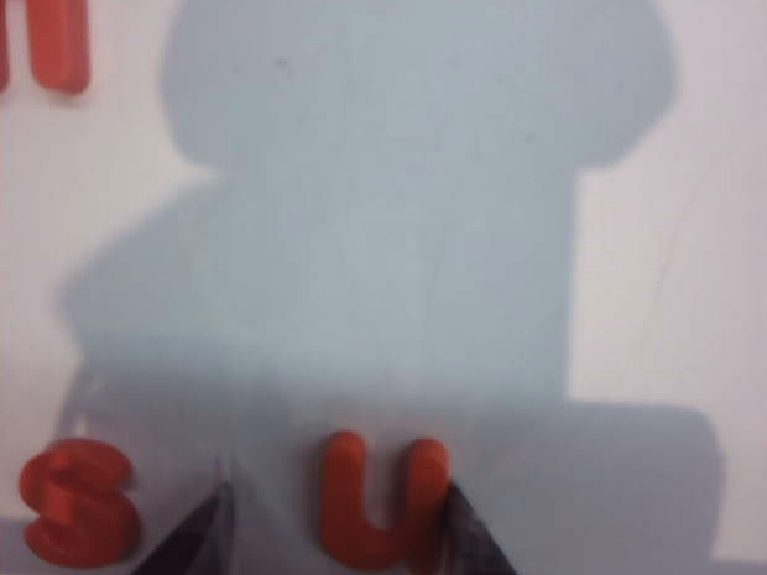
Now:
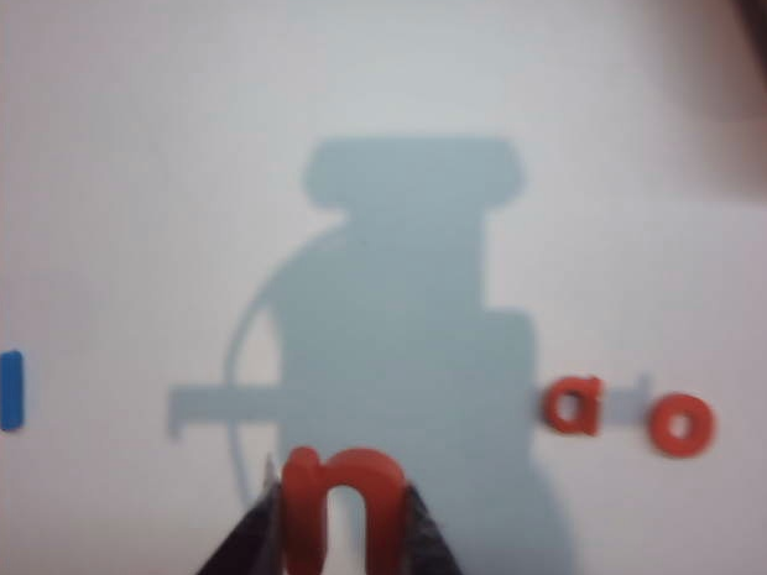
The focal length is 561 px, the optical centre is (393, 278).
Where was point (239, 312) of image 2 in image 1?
out of view
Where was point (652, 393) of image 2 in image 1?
out of view
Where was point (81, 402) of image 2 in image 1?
out of view
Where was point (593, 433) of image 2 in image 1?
out of view
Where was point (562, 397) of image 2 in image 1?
out of view
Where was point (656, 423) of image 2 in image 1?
out of view
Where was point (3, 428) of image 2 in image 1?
out of view
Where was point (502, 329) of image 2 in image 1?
out of view
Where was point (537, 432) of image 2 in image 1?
out of view
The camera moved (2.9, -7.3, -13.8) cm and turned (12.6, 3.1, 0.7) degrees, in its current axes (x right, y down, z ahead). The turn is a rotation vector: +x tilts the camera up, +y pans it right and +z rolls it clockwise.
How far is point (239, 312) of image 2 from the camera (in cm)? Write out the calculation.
Same point in image 1: out of view, so can't triangulate
Depth by eye ≈ 22.8 cm
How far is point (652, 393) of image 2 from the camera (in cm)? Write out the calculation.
Same point in image 1: out of view, so can't triangulate
Depth by eye ≈ 22.5 cm
